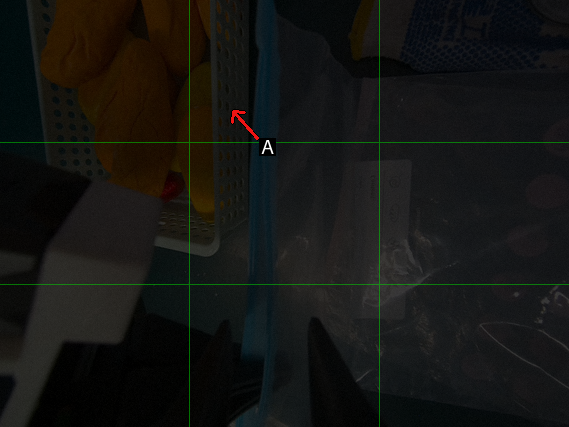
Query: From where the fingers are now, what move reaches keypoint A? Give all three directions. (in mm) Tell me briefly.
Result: The move is 33 mm left, 55 mm up and 184 mm forward.
